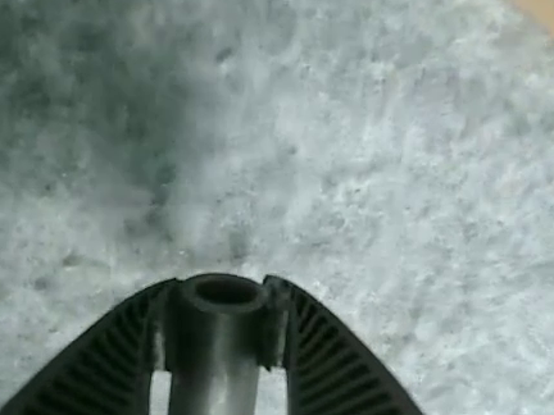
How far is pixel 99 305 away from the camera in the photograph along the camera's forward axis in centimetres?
16.5

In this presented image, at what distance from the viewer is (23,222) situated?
160mm

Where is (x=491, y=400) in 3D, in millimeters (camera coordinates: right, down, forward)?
(70, 63, 194)

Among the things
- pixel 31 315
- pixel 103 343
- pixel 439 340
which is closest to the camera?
pixel 103 343

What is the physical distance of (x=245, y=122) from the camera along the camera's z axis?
0.172m

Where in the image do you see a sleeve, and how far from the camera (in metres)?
[213,378], 0.110 metres

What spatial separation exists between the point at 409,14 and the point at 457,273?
8.3 centimetres

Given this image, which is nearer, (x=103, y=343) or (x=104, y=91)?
(x=103, y=343)

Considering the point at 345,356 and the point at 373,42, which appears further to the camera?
the point at 373,42

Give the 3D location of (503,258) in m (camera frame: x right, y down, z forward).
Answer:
(0.073, 0.016, 0.191)

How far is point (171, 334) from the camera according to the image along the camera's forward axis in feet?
0.364

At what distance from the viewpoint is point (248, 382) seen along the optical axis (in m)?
0.114

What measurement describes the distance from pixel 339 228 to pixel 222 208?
1.46 inches

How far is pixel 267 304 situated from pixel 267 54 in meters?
0.087

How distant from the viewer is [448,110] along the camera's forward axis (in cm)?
18.4

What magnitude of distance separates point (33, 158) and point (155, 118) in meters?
0.036

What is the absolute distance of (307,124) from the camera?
6.90 inches

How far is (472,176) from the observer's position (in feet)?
0.614
